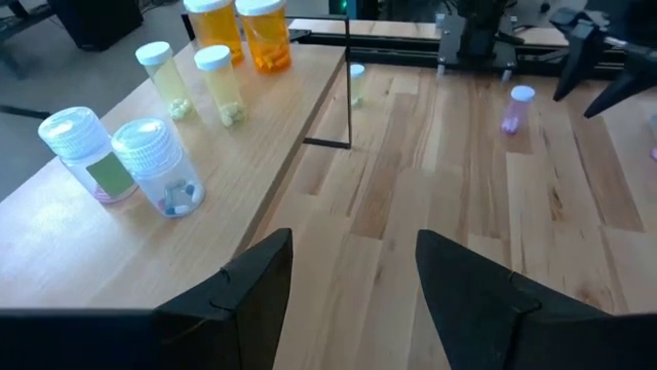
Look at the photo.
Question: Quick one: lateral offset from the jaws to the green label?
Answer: left: 15.9 cm

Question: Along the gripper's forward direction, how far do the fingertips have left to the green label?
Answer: approx. 11.3 cm

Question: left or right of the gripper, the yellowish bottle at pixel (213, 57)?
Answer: left

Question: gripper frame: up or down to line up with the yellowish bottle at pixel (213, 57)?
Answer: up

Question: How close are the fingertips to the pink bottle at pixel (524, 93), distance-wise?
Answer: approx. 42.1 cm

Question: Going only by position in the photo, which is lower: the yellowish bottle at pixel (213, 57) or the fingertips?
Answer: the fingertips

